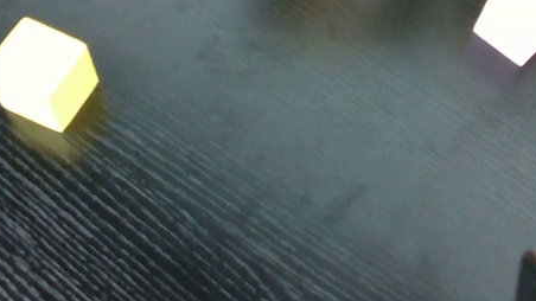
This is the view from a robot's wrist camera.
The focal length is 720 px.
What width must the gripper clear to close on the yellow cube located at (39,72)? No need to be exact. 5 cm.
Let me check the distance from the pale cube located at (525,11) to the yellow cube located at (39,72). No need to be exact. 25 cm.
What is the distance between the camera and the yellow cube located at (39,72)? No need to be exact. 34 cm.
